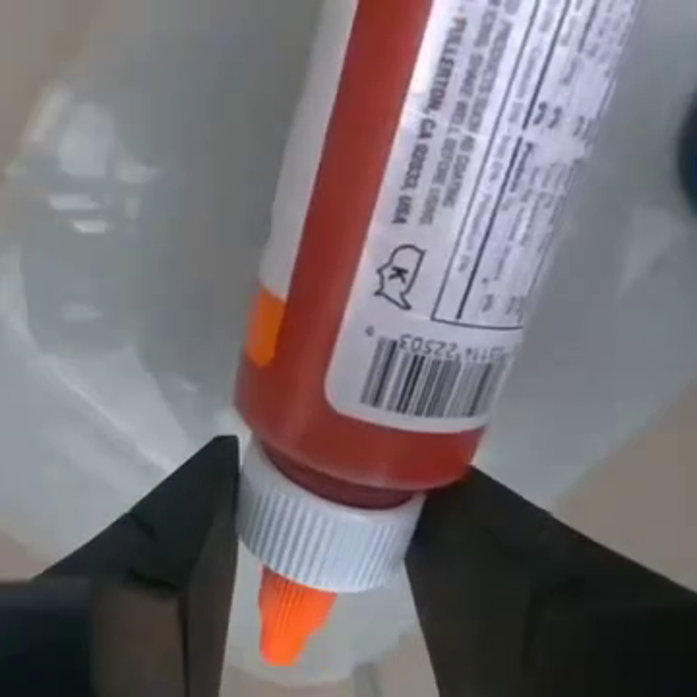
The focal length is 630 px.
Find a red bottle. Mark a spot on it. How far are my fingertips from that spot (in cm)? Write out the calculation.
Where the fingertips would meet: at (330, 459), depth ≈ 10.9 cm
Red bottle: at (457, 86), depth ≈ 6.5 cm
Ahead = object depth − fingertip depth = 6.5 − 10.9 = -4.4 cm
Right of the fingertips ≈ 0.9 cm
Down from the fingertips ≈ -4.6 cm
Total distance = √(ahead² + right² + down²) = √((-4.4)² + 0.9² + (-4.6)²) = 6.4 cm
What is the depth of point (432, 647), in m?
0.086
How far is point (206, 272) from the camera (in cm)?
11.7
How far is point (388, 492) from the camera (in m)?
0.084
